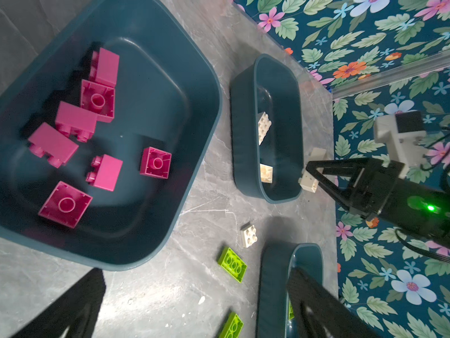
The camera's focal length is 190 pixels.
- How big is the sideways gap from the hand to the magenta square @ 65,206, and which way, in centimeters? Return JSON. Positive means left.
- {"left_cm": 12.6}
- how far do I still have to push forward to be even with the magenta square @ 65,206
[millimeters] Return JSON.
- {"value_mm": 88}
